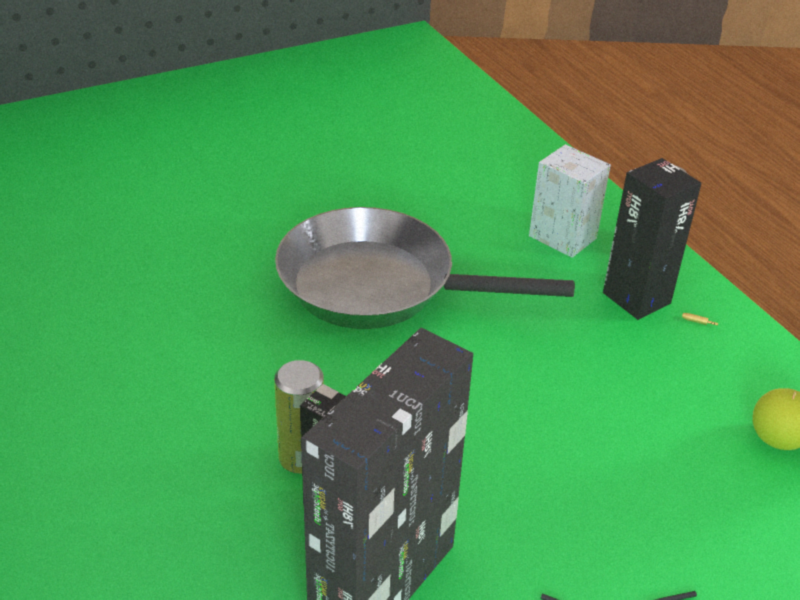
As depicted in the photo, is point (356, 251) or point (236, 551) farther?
point (356, 251)

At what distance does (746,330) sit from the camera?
1452mm

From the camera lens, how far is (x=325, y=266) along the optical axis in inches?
59.89

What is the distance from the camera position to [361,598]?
0.993 m

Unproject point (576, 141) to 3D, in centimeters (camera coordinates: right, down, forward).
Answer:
(52.0, -46.7, 318.9)

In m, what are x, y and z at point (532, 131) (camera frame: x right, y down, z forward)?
(0.224, -0.285, 1.831)

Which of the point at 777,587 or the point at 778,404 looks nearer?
the point at 777,587

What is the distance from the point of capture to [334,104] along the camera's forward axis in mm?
1878

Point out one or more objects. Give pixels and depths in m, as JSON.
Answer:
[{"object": "pan", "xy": [380, 268], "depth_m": 1.522}]

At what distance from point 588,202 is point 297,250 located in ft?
1.357

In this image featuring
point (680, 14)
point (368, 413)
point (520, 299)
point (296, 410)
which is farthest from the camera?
point (680, 14)

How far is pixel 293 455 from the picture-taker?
1.209 meters

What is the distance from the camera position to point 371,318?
139.4 cm

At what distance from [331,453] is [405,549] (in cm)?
20.5

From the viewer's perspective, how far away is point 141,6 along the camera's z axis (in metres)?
1.853

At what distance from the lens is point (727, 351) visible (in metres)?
1.418

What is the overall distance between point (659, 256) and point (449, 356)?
52.7 centimetres

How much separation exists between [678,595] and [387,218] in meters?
0.686
